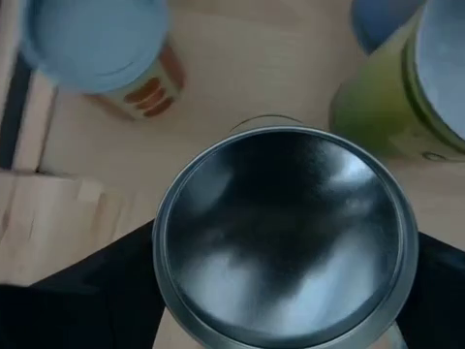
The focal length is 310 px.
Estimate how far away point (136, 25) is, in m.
0.145
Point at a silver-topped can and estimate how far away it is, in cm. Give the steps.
Position in the image: (284, 237)
Edge pixels: (152, 237), (418, 237)
Size in the image = 418 − 152 = 266 px
Physical size ≈ 6.7 cm
Depth = focal length × physical size ÷ size in the image = 310 × 6.7 ÷ 266 = 7.8 cm
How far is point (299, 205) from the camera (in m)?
0.082
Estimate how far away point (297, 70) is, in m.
0.201
